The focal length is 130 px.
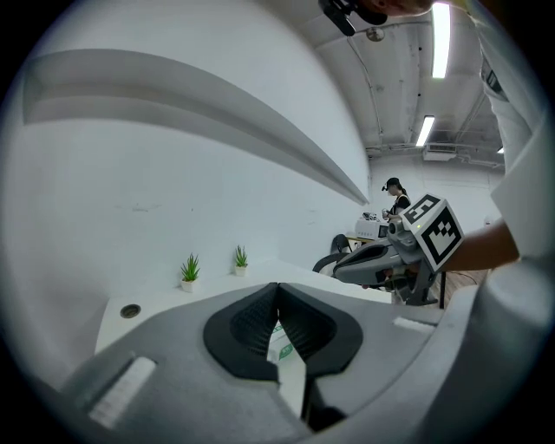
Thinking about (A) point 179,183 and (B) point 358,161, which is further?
(B) point 358,161

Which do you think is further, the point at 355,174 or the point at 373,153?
the point at 373,153

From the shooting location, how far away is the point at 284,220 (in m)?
0.827

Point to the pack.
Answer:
[283, 347]

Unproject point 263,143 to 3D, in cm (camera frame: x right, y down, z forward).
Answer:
(-7.7, -41.8, 65.6)

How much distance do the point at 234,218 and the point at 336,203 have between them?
54.58 inches

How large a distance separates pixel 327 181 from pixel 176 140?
1.330m

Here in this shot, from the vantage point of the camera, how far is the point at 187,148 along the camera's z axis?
0.394m

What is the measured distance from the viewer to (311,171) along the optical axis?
1.064m

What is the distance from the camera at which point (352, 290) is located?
1.458 feet

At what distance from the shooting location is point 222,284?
0.464 m

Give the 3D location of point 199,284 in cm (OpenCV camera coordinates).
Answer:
(-30.5, 25.1, 43.7)

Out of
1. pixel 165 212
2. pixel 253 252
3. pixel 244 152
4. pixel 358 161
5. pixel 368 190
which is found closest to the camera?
pixel 165 212

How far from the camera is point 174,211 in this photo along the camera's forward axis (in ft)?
1.268

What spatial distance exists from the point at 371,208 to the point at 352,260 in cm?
492.2

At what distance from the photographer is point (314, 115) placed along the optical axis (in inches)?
29.47

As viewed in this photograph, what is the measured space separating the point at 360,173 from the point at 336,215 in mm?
1265

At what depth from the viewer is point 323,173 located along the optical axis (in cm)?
123.9
